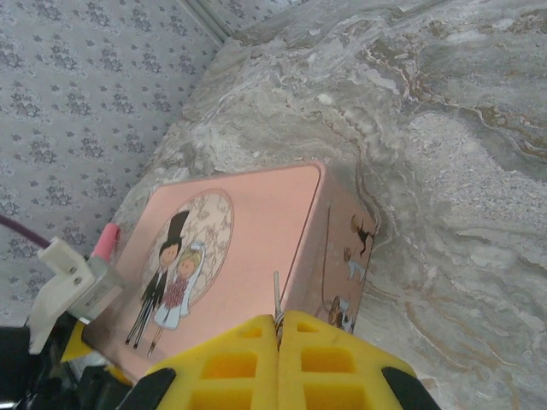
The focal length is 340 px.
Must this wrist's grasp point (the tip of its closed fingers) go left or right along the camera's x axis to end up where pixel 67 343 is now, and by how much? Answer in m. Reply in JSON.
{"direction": "left", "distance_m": 0.171}

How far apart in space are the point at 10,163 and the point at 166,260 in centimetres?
51.1

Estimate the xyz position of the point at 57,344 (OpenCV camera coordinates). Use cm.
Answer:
(-17.3, 11.1, 26.3)

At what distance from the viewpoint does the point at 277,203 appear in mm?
225

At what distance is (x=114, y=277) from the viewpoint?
27.6 centimetres

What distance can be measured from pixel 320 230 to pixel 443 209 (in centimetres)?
10.6

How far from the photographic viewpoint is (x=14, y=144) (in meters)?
0.595

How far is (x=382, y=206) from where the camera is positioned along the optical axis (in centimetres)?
28.4

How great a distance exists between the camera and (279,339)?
7.6 centimetres

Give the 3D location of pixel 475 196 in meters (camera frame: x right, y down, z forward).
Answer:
(0.144, -0.006, 0.238)

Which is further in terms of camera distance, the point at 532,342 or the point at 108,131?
the point at 108,131

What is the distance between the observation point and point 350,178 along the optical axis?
32.3 centimetres

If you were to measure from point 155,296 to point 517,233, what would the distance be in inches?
10.28

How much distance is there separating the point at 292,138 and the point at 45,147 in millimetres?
503

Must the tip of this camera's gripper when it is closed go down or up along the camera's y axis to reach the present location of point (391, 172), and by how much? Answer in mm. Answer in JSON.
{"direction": "up", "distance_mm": 65}

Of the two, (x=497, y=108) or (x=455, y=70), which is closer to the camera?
(x=497, y=108)

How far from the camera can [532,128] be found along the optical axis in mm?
236

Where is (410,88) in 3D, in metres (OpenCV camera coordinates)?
(0.135, -0.116, 0.331)

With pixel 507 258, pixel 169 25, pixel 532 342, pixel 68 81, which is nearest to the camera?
pixel 532 342

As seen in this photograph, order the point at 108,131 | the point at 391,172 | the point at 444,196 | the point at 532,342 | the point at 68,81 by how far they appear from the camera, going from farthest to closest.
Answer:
the point at 108,131
the point at 68,81
the point at 391,172
the point at 444,196
the point at 532,342

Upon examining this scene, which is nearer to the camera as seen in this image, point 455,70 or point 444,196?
point 444,196

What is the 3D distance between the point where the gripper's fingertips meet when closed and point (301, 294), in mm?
100

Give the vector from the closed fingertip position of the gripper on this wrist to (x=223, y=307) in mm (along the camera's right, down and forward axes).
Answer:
(-33, 29, 115)

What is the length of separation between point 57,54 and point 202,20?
0.323m

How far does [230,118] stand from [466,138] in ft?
1.268

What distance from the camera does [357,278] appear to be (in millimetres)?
250

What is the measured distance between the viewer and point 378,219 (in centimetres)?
28.0
